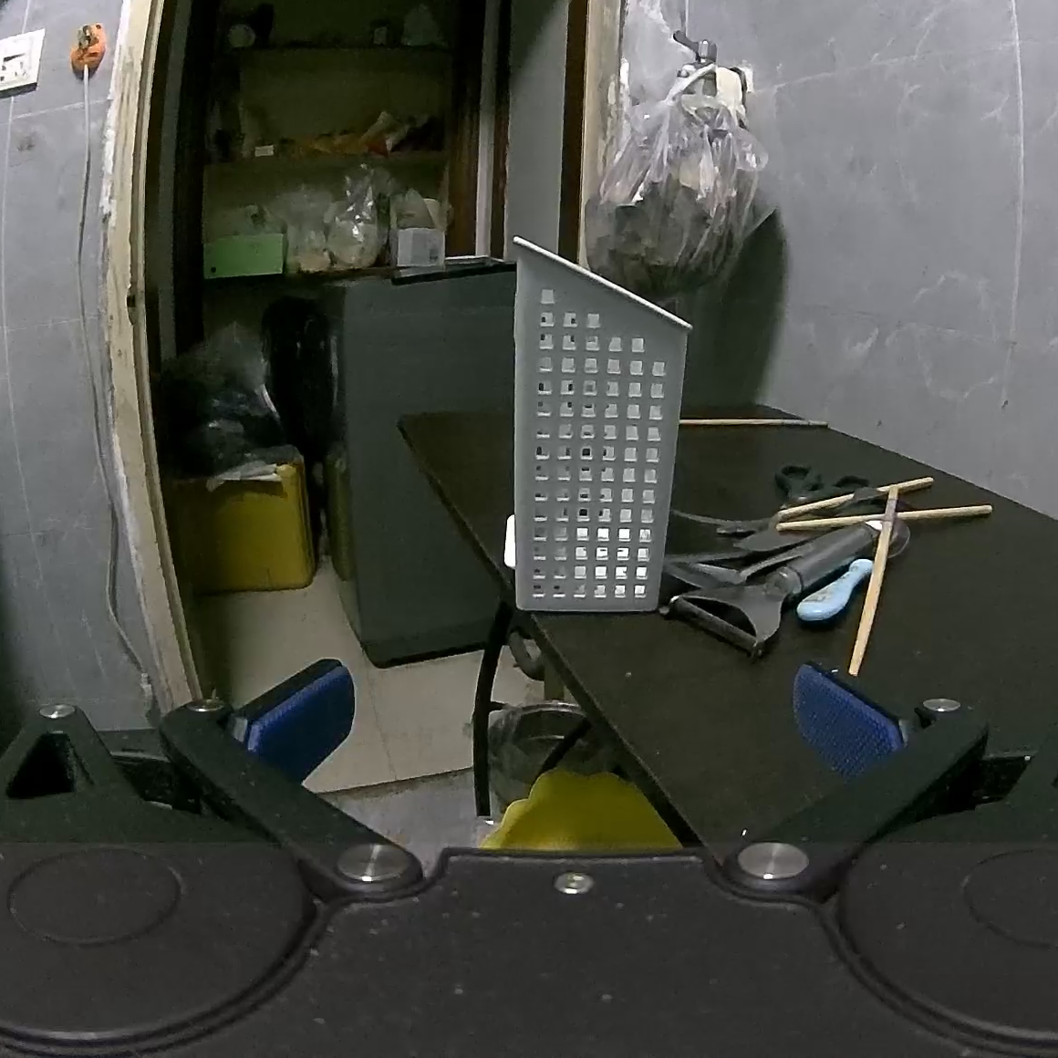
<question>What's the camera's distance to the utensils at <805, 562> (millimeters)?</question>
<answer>367</answer>
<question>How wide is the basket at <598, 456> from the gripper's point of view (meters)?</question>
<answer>0.076</answer>
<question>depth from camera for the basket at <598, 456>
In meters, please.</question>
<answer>0.314</answer>
